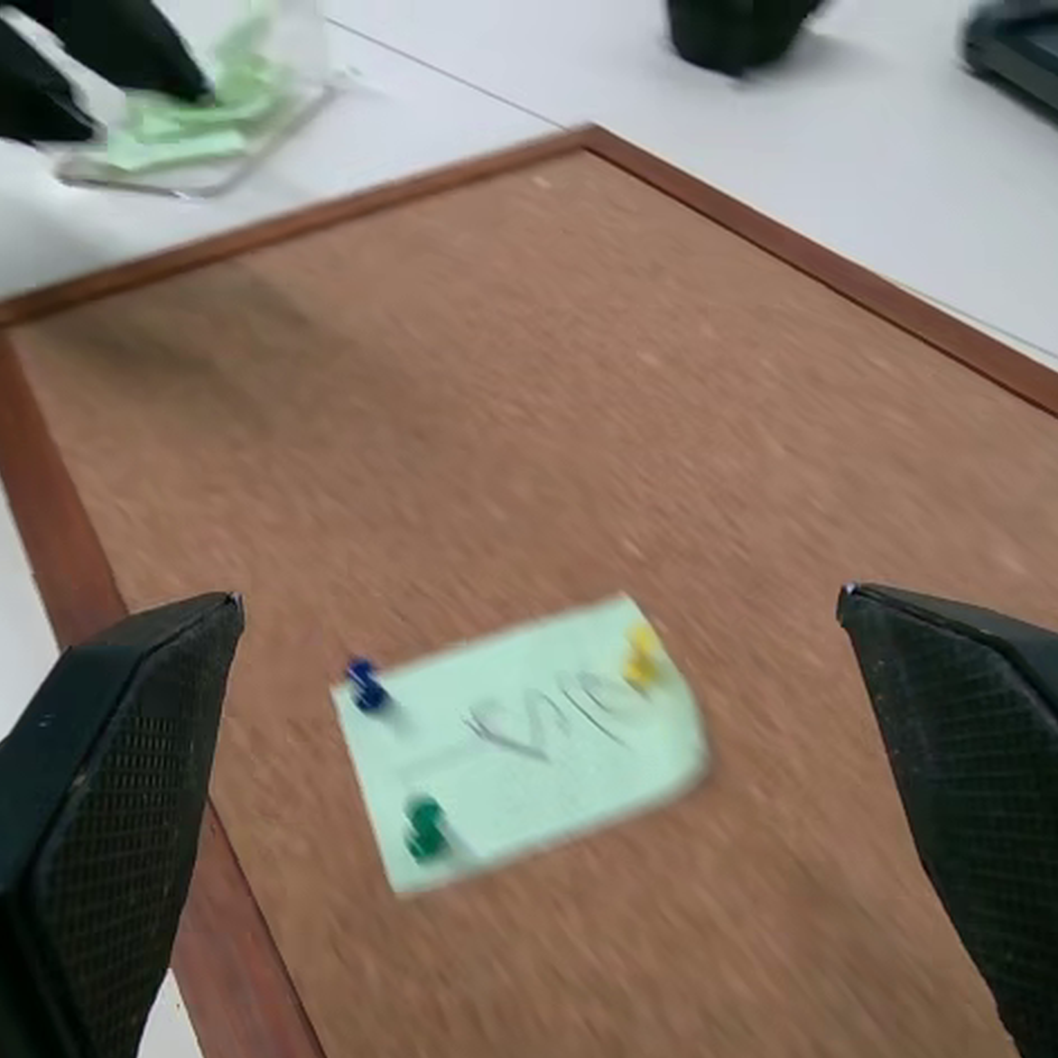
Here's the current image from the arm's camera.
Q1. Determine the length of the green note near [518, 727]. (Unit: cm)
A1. 7.5

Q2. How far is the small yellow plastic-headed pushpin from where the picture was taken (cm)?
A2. 20.1

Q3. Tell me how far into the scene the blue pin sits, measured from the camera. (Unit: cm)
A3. 19.4

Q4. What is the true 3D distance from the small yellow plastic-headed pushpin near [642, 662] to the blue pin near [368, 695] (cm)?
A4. 6.3

